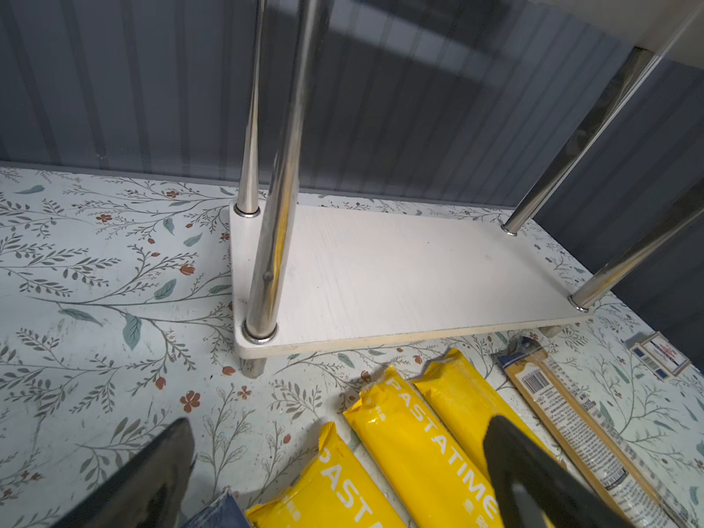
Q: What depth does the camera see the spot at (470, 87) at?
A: Its depth is about 568 millimetres.
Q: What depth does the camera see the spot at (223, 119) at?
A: Its depth is about 458 millimetres.
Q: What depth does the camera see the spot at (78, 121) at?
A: Its depth is about 393 millimetres.
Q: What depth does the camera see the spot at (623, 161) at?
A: Its depth is about 701 millimetres.
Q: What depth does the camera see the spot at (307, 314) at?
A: Its depth is about 279 millimetres.
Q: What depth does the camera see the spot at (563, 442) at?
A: Its depth is about 342 millimetres.
